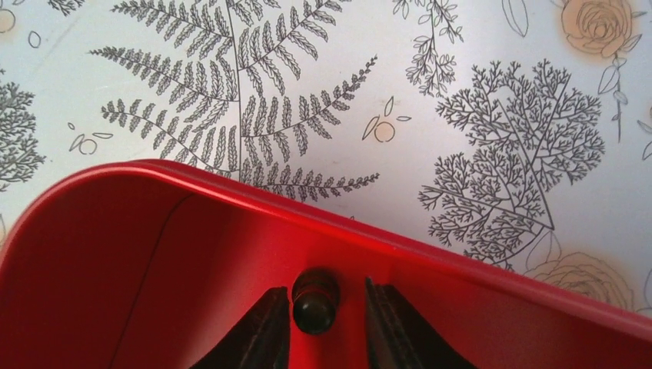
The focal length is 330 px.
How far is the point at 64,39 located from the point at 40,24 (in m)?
0.011

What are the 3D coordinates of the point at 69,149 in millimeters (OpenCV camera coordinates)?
(-92, -13, 116)

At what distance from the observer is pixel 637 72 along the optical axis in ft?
0.393

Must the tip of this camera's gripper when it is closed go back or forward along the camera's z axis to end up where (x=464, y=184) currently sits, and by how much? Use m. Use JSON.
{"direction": "forward", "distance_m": 0.020}

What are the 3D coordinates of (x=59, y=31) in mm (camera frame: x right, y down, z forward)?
(-98, -57, 120)

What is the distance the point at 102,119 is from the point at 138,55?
0.026m

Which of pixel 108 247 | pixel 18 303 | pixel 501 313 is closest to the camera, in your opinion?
pixel 18 303

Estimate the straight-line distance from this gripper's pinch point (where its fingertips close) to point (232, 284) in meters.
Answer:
0.036

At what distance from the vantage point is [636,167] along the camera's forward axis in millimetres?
117

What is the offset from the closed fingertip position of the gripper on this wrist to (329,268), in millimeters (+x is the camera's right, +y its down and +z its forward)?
(-1, -7, 15)

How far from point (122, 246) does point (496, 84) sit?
132 mm

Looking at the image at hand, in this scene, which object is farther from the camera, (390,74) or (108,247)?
(390,74)

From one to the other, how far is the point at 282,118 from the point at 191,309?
0.072m

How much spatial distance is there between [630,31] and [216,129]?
0.156 meters

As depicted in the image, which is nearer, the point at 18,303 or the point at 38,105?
the point at 18,303

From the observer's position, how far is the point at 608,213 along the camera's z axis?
0.115 m

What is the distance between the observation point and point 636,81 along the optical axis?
0.119 meters

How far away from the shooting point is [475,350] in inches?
4.25

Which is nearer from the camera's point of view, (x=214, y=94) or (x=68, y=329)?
(x=68, y=329)

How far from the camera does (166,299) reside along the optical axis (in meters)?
0.109

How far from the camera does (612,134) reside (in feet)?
0.386

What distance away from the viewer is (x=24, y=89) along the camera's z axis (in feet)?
0.387

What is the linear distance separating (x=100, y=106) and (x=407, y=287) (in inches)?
4.93

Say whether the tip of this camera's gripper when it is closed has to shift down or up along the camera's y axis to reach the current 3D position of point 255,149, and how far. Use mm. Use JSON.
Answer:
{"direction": "up", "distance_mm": 47}

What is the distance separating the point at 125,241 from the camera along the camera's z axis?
3.54 inches

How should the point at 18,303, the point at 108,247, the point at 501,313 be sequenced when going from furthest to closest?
the point at 501,313 → the point at 108,247 → the point at 18,303

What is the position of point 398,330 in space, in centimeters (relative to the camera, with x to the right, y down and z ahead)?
(1.4, 2.8, 6.5)
